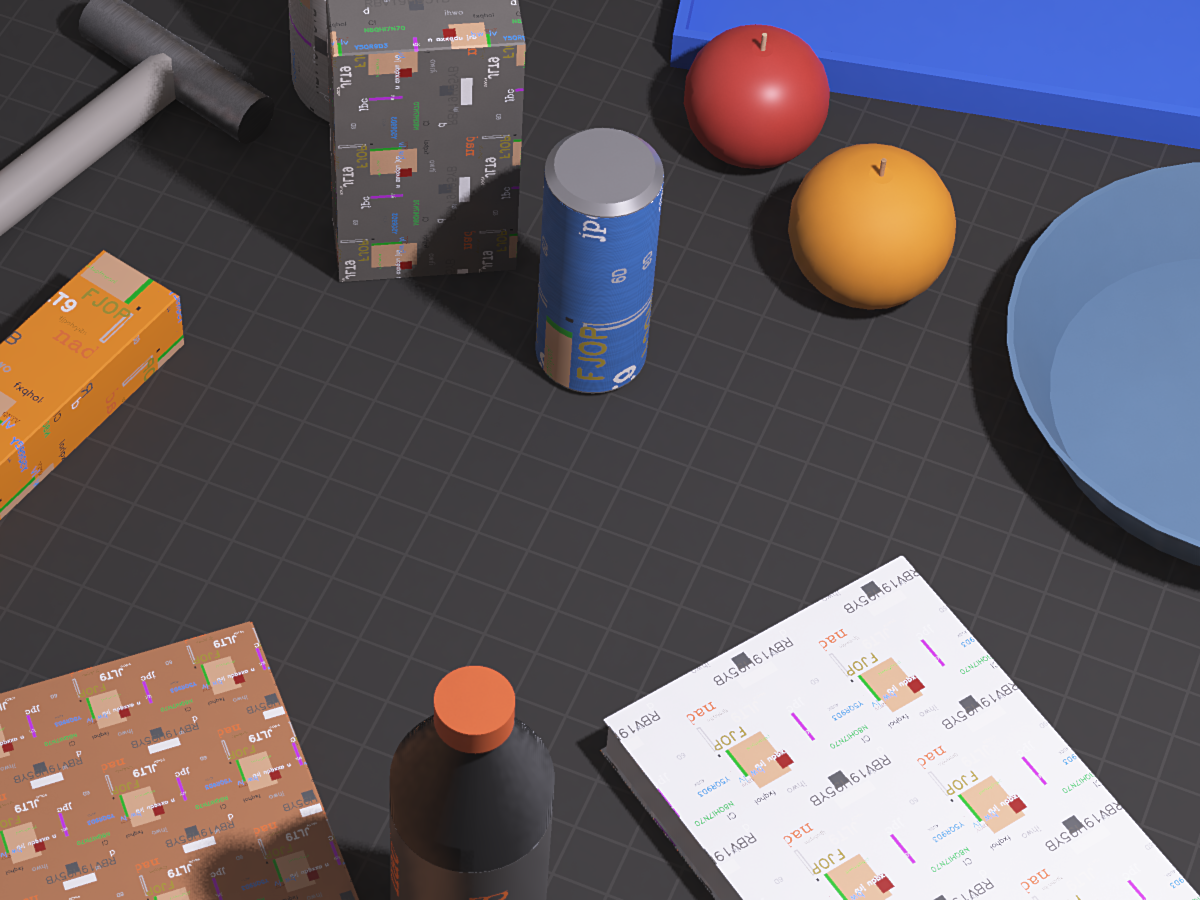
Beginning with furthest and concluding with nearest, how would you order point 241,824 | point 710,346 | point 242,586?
point 710,346 > point 242,586 > point 241,824

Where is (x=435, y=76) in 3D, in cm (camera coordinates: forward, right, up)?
(138.0, -7.4, 16.8)

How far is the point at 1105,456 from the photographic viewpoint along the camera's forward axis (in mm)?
1440

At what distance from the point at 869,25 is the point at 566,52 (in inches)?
6.30

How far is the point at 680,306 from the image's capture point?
58.56 inches

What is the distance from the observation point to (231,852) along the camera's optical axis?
1266 millimetres

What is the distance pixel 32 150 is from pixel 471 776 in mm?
497

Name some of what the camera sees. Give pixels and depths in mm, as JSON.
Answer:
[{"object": "bottle", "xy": [471, 798], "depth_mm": 1148}]

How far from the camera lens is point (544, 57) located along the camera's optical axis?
1583 millimetres

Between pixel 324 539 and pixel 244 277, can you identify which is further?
pixel 244 277

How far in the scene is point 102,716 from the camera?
1.30 m

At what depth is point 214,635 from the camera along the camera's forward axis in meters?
1.33

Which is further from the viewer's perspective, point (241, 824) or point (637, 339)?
point (637, 339)

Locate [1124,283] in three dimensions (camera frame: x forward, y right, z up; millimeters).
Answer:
(1505, 257, 82)

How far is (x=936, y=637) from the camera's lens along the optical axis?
1348 millimetres

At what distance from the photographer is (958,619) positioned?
1.39 meters

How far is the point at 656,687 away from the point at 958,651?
0.13 metres

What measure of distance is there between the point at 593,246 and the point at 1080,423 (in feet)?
0.85
